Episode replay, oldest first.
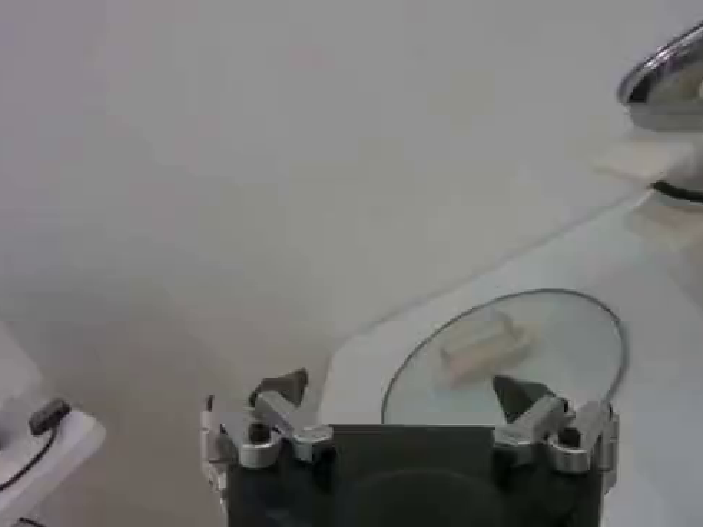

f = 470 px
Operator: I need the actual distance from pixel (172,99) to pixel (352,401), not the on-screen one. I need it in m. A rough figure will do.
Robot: around 0.50 m
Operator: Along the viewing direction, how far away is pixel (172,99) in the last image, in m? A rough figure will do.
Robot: around 0.70 m
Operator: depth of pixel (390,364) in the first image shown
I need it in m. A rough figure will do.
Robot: around 0.67 m
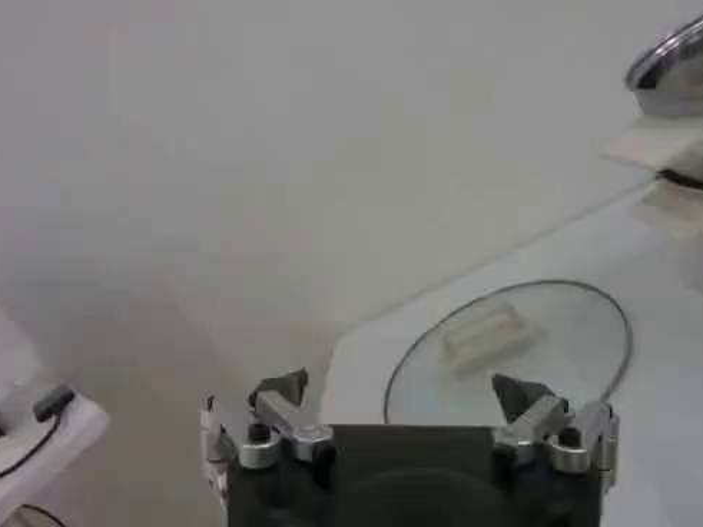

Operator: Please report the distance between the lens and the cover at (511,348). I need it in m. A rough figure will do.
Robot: around 0.51 m
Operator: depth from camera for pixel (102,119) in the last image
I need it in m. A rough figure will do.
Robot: around 0.73 m
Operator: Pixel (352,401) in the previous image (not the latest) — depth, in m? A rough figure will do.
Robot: around 0.64 m
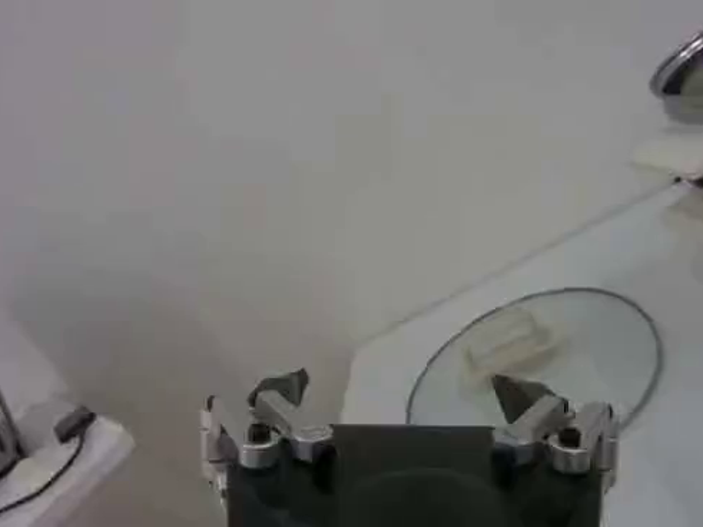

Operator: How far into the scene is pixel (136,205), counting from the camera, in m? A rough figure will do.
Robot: around 0.78 m
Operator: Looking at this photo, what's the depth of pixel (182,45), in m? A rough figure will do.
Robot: around 0.67 m
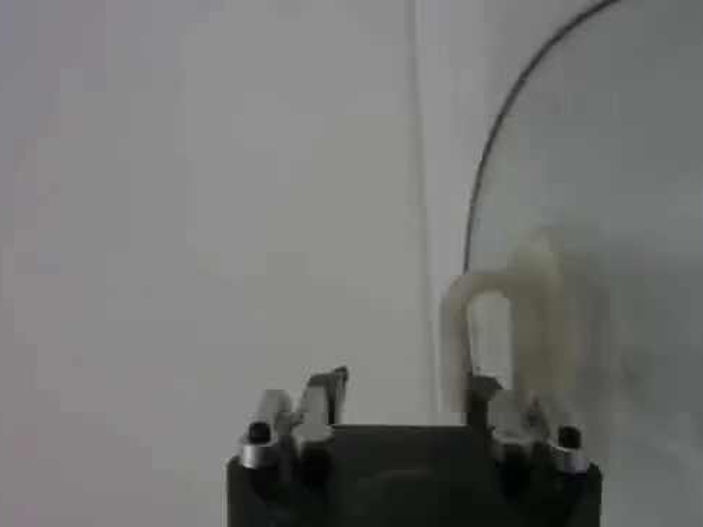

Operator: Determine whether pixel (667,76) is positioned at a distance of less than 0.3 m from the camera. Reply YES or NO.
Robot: YES
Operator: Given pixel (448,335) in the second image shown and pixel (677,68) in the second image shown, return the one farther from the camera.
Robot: pixel (448,335) in the second image shown
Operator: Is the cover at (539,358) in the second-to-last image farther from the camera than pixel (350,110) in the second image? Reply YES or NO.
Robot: NO
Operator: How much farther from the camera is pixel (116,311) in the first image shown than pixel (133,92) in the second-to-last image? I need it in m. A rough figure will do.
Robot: 0.16 m
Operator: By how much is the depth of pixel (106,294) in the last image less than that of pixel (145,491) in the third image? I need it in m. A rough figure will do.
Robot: 0.65 m
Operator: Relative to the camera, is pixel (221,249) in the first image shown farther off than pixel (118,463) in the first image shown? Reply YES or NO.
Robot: NO
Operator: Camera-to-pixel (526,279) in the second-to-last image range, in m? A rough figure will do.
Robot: around 0.67 m
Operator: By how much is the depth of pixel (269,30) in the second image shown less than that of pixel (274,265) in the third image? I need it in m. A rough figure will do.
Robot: 0.14 m
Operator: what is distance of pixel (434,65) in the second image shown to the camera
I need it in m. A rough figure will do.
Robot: around 0.64 m
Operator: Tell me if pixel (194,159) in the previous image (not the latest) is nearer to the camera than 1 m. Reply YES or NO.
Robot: YES
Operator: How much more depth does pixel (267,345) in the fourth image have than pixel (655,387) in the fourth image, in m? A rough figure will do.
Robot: around 0.27 m
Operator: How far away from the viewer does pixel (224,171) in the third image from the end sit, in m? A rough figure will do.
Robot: around 0.74 m
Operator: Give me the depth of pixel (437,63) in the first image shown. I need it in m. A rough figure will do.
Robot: around 0.63 m
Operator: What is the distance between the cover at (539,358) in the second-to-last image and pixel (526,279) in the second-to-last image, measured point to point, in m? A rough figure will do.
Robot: around 0.20 m
